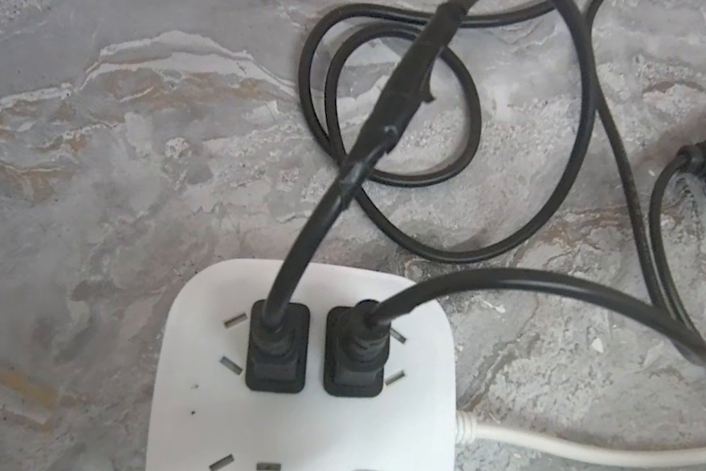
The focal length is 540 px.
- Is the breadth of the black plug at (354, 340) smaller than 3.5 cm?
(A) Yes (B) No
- A
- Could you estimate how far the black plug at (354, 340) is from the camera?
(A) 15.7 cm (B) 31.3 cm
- A
